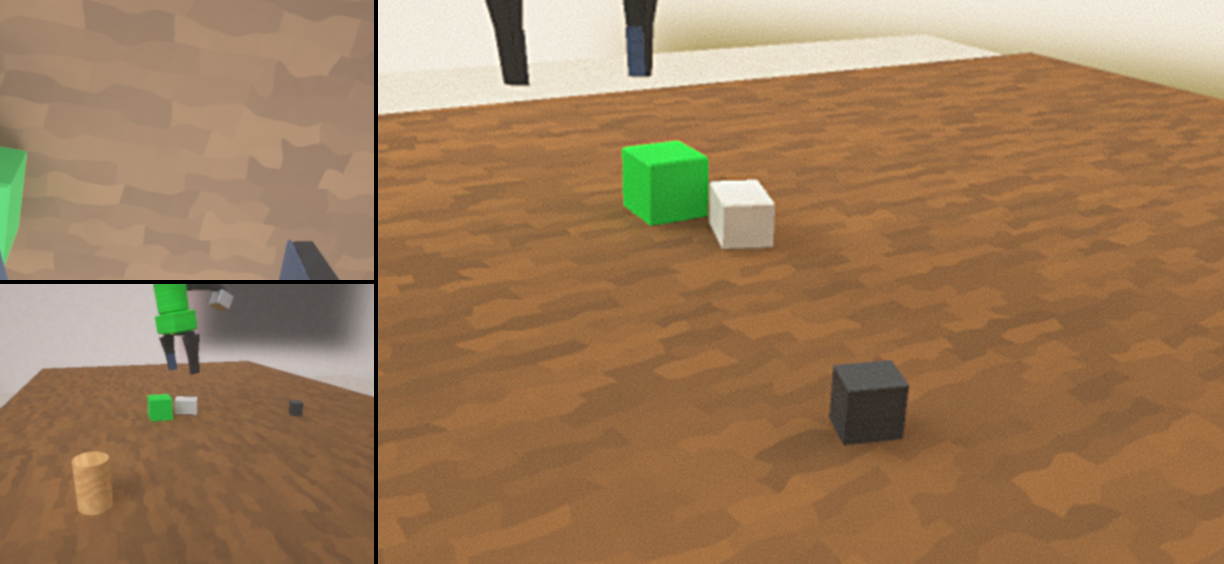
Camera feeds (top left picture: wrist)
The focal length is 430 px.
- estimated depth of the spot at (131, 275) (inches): 9.0
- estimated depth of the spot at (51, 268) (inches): 8.6
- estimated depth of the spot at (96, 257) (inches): 8.7
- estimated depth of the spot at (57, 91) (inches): 7.5
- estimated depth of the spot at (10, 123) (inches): 7.5
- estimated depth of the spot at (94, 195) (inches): 8.2
